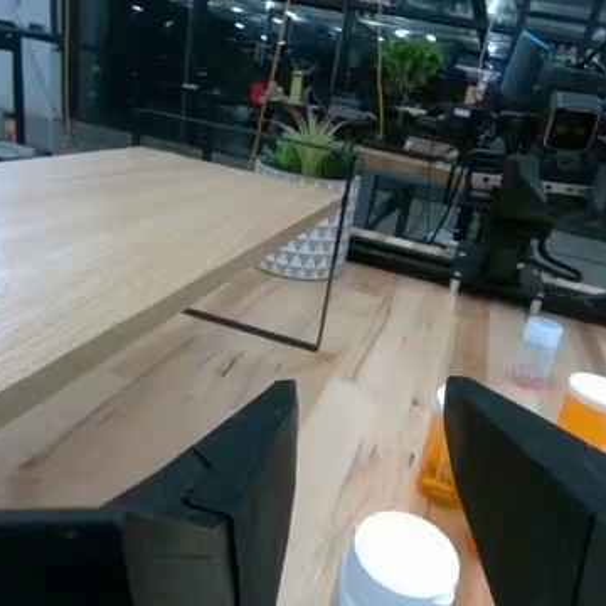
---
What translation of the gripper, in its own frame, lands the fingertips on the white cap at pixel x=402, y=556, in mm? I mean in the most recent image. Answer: right 19, down 92, forward 54
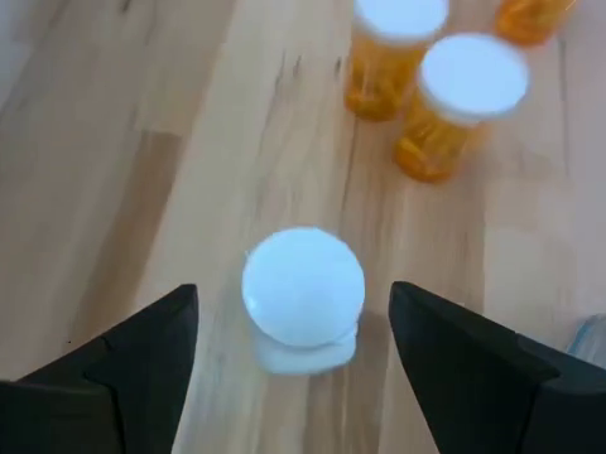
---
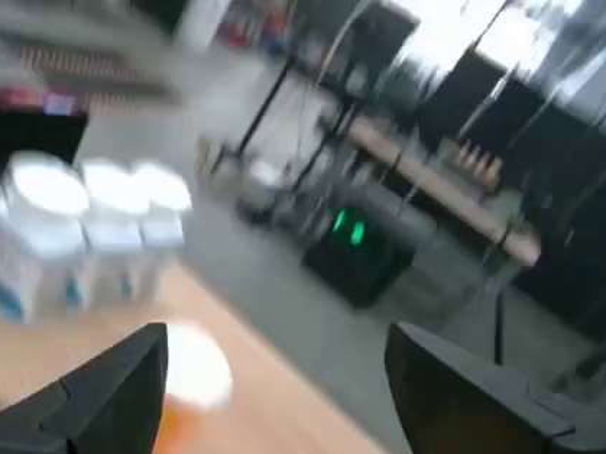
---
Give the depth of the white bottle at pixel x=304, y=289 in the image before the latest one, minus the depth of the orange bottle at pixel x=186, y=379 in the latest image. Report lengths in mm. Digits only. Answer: -91
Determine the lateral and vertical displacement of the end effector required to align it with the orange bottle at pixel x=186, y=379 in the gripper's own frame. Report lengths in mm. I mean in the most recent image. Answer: left 34, down 71
